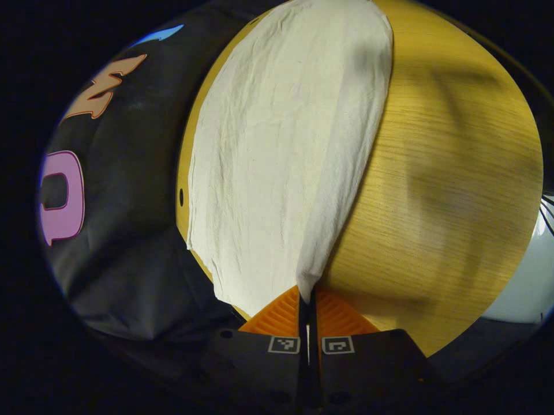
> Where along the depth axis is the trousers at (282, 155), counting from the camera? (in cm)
It's 14.5 cm away.
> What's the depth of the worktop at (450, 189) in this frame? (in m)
Estimated at 0.058 m.
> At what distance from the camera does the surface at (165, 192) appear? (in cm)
Its depth is about 59.4 cm.
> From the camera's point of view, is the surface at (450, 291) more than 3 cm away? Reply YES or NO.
YES
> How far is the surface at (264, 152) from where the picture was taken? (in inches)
It's 6.4 in away.
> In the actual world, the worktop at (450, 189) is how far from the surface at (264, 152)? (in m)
About 0.148 m apart.
